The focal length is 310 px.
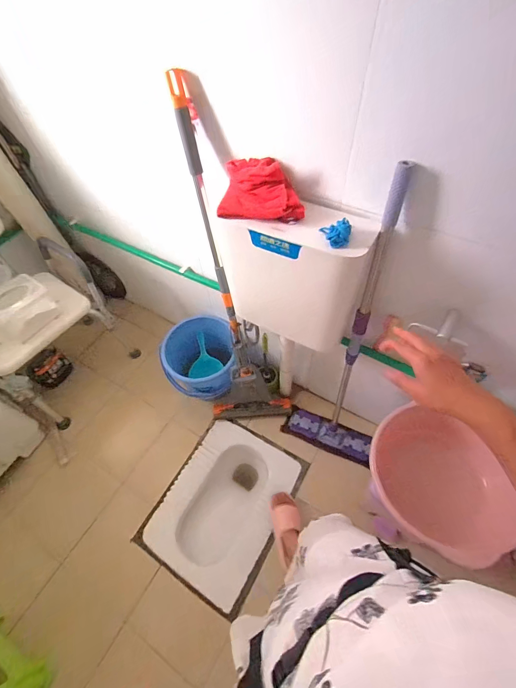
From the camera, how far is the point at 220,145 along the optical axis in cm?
69.5

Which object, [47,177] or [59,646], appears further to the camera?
[47,177]

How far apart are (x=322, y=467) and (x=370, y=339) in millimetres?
605

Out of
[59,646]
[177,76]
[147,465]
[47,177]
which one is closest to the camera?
[177,76]

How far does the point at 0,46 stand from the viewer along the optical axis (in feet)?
3.035

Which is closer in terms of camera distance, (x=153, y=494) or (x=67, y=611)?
(x=67, y=611)

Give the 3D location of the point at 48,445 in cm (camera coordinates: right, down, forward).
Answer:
(-87.6, 42.4, 131.6)

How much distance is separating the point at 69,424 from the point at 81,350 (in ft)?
1.156

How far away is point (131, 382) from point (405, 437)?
122.4cm

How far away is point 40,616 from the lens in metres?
1.054

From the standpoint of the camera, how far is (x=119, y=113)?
3.549 ft

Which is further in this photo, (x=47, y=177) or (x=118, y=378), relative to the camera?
(x=118, y=378)

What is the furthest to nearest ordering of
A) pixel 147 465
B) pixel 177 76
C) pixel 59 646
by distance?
pixel 147 465 → pixel 59 646 → pixel 177 76

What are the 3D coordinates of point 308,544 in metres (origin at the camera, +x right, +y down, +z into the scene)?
(0.114, 0.457, 0.716)

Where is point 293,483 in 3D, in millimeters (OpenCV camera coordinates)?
(138, 547, 1237)

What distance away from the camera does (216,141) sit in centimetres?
69.3

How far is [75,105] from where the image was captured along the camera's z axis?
1069 mm

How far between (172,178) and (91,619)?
1.622 m

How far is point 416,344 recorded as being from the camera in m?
0.431

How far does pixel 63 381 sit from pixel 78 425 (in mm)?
218

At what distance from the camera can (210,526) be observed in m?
1.180

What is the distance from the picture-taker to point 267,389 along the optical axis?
1380 mm

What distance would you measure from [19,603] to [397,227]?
1590mm
